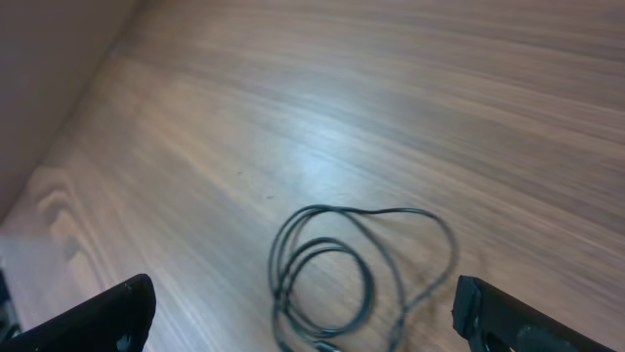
Of the two, the spot at pixel 268,110 and the spot at pixel 487,207, the one nearest the camera is the spot at pixel 487,207.
The distance between the lens and the spot at pixel 488,300 is 8.0 cm.
The vector from the spot at pixel 487,207 to the spot at pixel 268,110 has a length of 28.9 cm.
Of the pair the spot at pixel 212,313 and the spot at pixel 72,34, the one farther out is the spot at pixel 72,34.
Of the spot at pixel 60,233 and the spot at pixel 570,246, the one in front from the camera's view is the spot at pixel 570,246.
